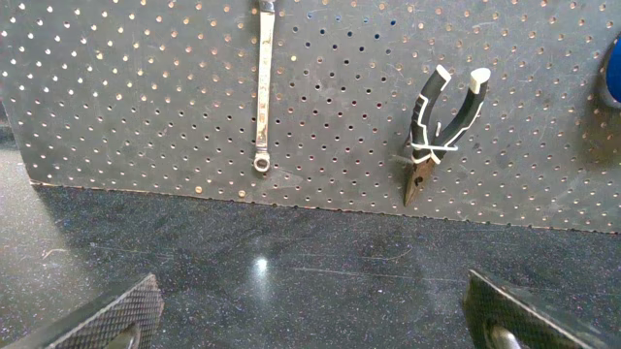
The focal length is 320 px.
1. The gripper should point straight at the slim steel wrench seen at (262, 87). How far must it move in each in-plane direction? Tell me briefly.
Just 58 mm left and 12 mm up.
2. fingertips—the pegboard seen at (146, 97) distance? Tell me briefly.
Something like 315 mm.
3. With 200 mm more along my pointing direction, would I still be short of the slim steel wrench seen at (262, 87)? True or false?
true
